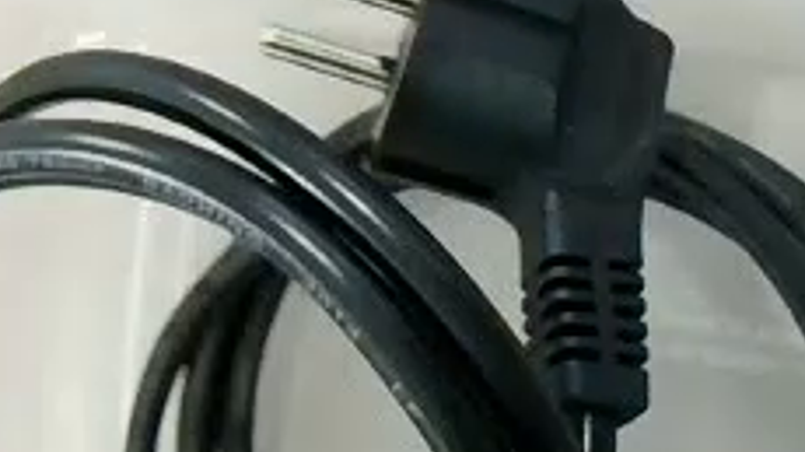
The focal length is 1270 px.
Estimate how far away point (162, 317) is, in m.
0.24
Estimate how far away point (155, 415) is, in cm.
22.2
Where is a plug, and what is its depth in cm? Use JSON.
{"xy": [519, 85], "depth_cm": 15.4}
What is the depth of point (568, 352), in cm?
15.3
